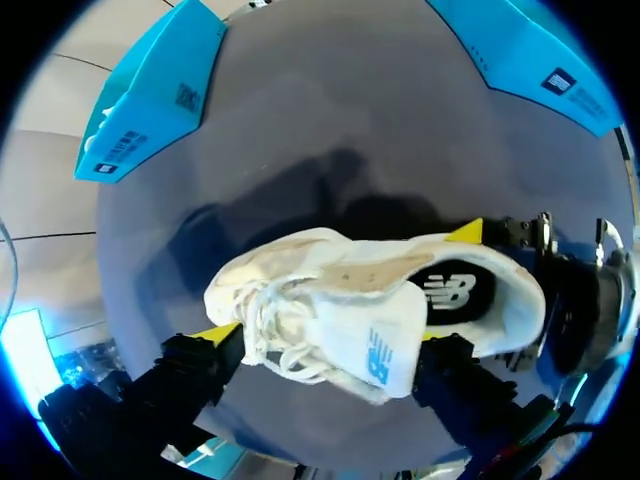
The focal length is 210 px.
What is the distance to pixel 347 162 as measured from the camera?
199 millimetres

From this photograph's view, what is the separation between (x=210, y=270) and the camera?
252mm

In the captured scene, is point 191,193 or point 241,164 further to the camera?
point 191,193

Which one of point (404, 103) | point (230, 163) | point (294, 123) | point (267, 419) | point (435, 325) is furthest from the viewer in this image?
point (267, 419)

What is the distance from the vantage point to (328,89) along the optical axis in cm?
19.7

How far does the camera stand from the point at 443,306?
149 mm

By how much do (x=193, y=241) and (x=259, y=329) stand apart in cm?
19.2

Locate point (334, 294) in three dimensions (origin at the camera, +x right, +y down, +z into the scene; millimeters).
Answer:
(8, 25, 103)

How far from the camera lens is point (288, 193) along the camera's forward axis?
21.7cm

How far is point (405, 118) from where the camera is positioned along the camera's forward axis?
18.0cm

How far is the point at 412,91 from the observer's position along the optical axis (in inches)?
6.82

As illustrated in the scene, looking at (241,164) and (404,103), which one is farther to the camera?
(241,164)

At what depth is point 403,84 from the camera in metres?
0.175

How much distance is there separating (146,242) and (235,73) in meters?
0.327

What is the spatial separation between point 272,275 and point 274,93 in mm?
224

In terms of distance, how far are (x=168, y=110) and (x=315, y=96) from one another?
196 millimetres

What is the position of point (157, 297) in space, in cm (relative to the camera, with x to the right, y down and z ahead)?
(-29.3, 9.6, 29.5)
